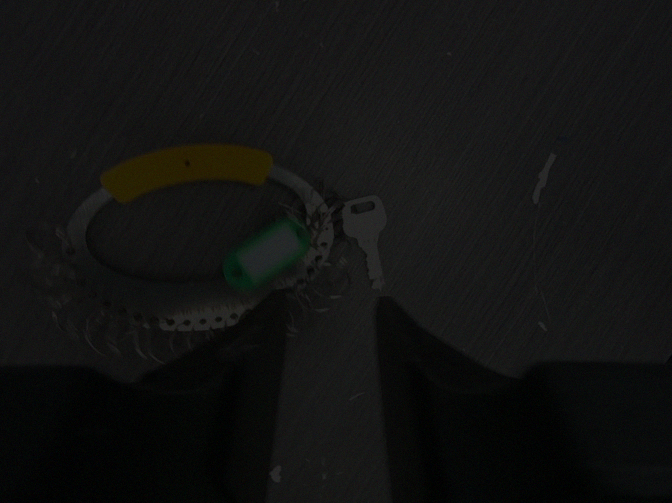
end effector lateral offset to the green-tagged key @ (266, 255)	left: 3 cm
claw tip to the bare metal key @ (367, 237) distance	9 cm
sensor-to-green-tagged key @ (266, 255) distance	20 cm
